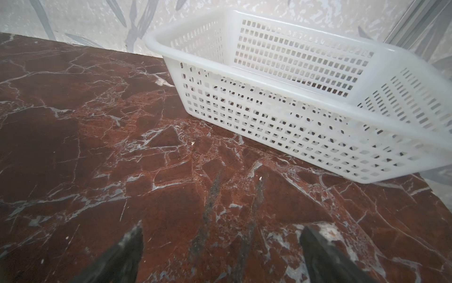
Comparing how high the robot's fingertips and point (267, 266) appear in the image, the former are higher.
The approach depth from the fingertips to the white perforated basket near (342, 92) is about 27 centimetres.
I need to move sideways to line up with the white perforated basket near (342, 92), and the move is 26 centimetres to the right.
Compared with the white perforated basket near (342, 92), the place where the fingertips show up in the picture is lower.
